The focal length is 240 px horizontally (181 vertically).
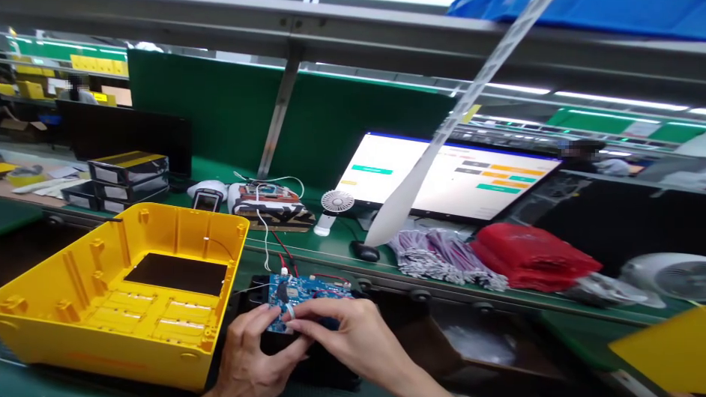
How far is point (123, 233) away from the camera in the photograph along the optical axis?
0.310m

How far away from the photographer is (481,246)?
0.924 metres

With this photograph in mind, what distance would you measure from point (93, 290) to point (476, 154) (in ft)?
3.345

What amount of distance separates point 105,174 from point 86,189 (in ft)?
0.509

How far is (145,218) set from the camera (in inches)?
14.70

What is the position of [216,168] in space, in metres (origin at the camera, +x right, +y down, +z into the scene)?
(-0.541, -0.179, 0.882)

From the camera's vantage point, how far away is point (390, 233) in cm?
47.9

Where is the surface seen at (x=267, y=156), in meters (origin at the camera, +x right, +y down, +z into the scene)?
(-0.305, -0.219, 0.870)

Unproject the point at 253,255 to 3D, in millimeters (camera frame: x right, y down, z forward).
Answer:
(-245, 200, 577)

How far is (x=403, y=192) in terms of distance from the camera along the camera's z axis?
43.3 centimetres

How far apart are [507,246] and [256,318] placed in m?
0.767

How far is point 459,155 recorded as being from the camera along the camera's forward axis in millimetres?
850

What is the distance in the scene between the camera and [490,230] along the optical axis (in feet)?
3.022

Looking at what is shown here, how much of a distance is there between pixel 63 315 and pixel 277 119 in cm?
86.1

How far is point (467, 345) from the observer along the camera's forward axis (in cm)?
88.7

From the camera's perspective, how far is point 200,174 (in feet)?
2.605
